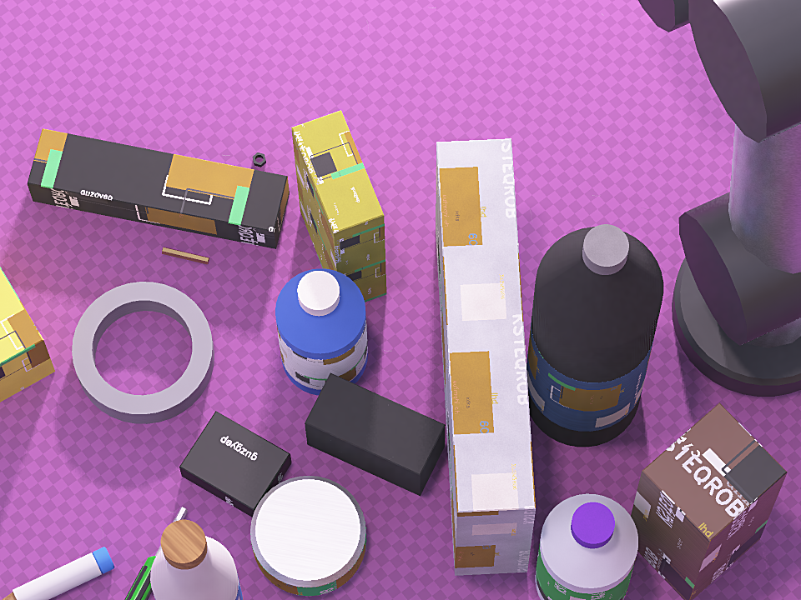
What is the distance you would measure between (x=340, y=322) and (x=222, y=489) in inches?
6.34

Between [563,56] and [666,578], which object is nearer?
[666,578]

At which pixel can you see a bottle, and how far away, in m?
(591, 334), 1.990 m

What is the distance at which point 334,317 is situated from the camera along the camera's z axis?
2123 millimetres

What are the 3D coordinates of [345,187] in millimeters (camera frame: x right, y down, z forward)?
(-39, -81, 2109)

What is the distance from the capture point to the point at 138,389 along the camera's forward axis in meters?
2.234

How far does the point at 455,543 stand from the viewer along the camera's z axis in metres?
2.097

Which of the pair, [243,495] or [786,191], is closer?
[786,191]

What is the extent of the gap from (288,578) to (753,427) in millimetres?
371

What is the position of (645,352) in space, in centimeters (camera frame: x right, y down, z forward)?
(17.2, 3.7, 206.1)

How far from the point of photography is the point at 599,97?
2.314 metres

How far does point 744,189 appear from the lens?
78.66 inches

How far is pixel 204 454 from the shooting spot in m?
2.189

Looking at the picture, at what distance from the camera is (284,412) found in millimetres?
2227

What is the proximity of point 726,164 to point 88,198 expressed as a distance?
49.5 cm

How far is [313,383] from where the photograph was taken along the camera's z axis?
2.206m

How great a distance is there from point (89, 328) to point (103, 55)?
0.785 ft

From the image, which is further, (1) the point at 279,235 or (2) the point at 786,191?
(1) the point at 279,235
